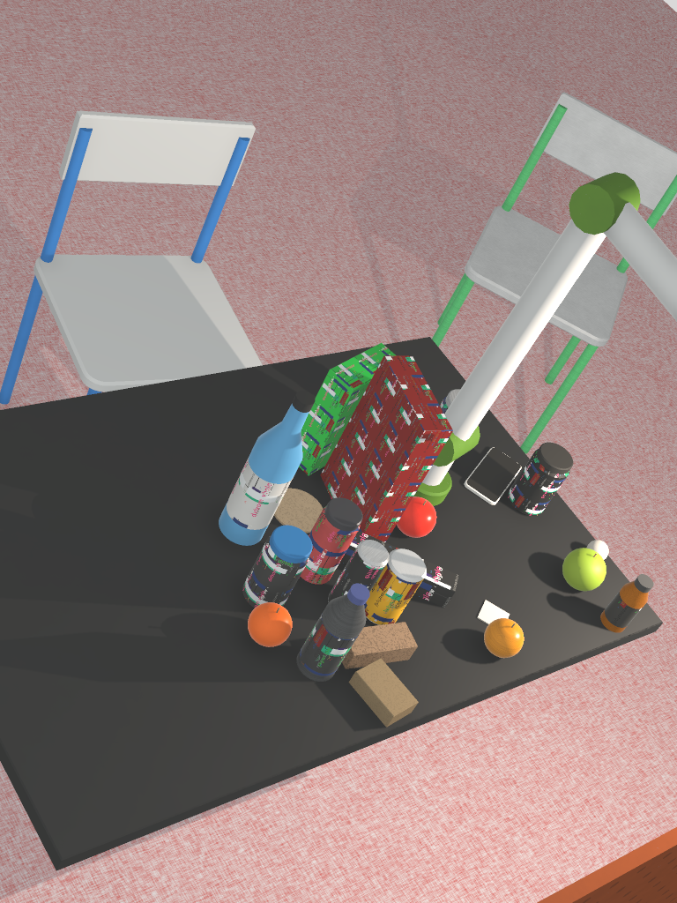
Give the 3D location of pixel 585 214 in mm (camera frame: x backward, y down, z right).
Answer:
(-2081, -347, 363)

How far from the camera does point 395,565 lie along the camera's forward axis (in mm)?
2188

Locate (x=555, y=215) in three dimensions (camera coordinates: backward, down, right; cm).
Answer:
(-518.5, -86.2, 79.5)

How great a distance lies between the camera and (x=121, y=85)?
470.0 cm

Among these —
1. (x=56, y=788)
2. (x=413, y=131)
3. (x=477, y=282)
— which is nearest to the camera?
(x=56, y=788)

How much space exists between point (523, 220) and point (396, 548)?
203.0cm

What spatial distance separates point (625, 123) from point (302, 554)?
170.45 inches

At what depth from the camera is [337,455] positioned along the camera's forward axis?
239.9cm

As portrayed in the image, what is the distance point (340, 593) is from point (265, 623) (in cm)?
16.3

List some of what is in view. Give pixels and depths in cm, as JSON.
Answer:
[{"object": "tile", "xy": [491, 613], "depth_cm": 236.9}, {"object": "bottle", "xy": [266, 476], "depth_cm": 216.3}]

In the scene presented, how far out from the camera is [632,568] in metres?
3.956

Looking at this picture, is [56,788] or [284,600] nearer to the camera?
[56,788]

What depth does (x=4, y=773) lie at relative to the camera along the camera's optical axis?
2799 millimetres

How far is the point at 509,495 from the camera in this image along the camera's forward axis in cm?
258.4

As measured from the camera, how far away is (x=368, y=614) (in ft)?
7.376

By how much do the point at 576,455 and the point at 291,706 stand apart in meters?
2.305

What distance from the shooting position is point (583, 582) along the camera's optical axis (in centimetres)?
245.2
